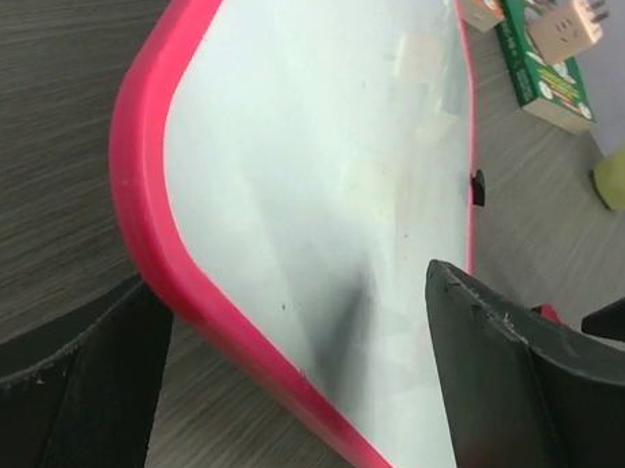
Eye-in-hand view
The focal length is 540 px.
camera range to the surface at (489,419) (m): 0.103
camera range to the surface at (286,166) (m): 0.118
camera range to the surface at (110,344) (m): 0.106
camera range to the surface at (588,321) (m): 0.412
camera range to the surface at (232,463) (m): 0.241
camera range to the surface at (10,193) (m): 0.218
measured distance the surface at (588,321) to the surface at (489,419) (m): 0.359
